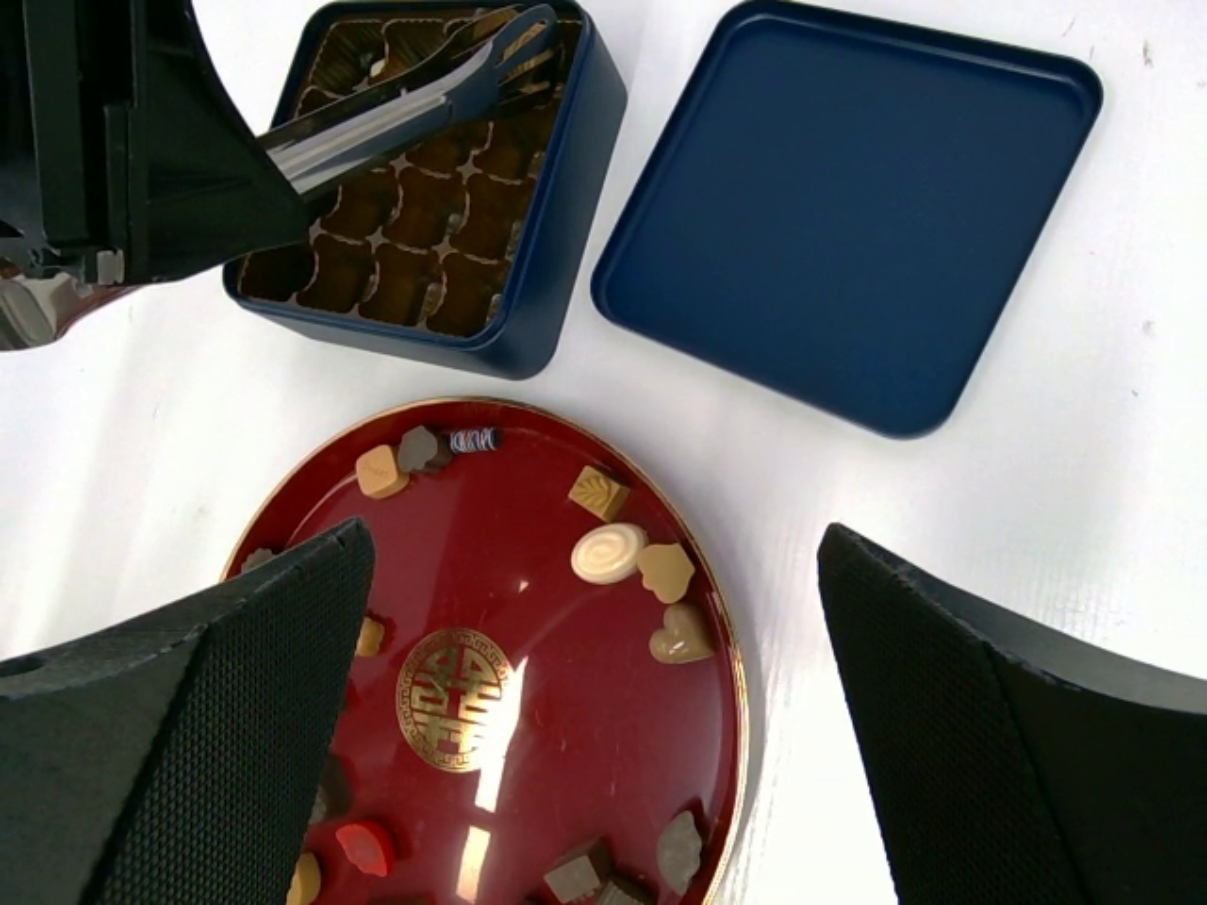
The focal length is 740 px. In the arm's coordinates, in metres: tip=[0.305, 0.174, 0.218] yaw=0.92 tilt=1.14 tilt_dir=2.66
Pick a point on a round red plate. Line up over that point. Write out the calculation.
Round red plate: pixel (610, 743)
Going straight down, the gripper lands at: (759, 590)
Offset right in the image ~ -0.071 m
Offset up in the image ~ -0.069 m
Image right, in the arm's axes = (cos(yaw), sin(yaw)) = (cos(0.92), sin(0.92)) = (0.606, 0.796)
Image up, in the arm's axes = (-sin(yaw), cos(yaw)) = (-0.796, 0.606)
Move = offset right * image right + offset up * image up = -0.071 * (0.606, 0.796) + (-0.069) * (-0.796, 0.606) = (0.012, -0.098) m
Goal = tip + move = (0.305, 0.174) + (0.012, -0.098) = (0.317, 0.076) m
Length of the move = sqrt(0.012**2 + (-0.098)**2) = 0.099 m
Lined up already (within 0.02 m)? 0.099 >= 0.02, so no
